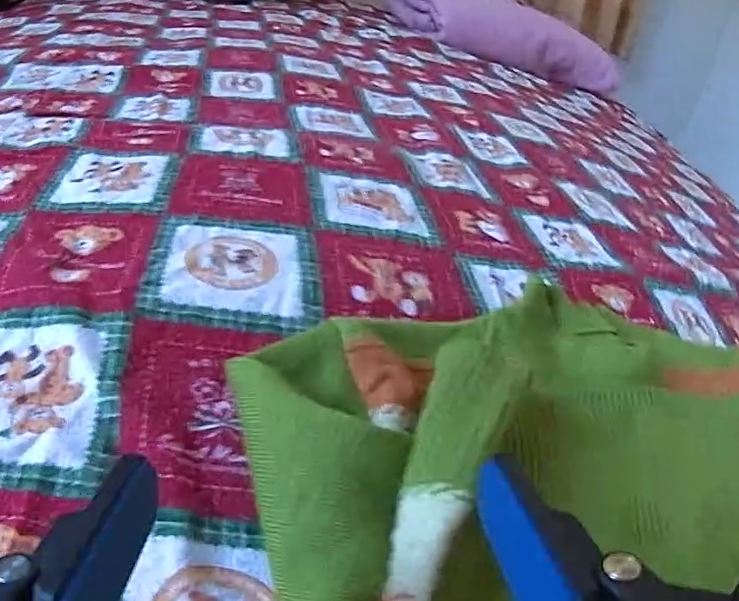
Relative to the camera, pixel (249, 461) sits at a depth of 17.9cm.
From the viewpoint of this photo, pixel (496, 394) is 20.0cm away.
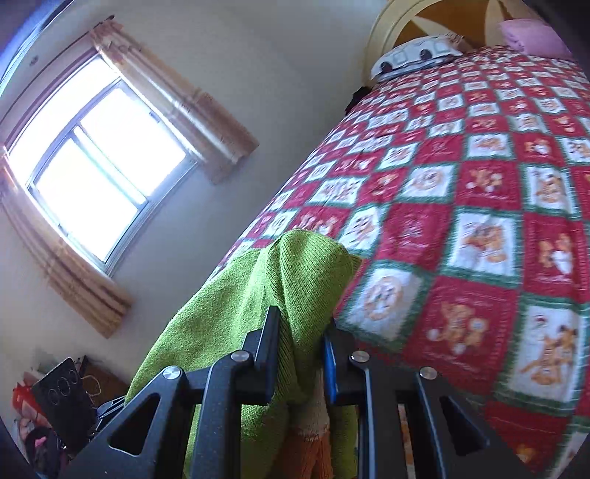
Relative to the camera, pixel (377, 250) sits at a depth of 27.4cm.
From the viewpoint of this photo, pixel (249, 130) is 134.1cm away.
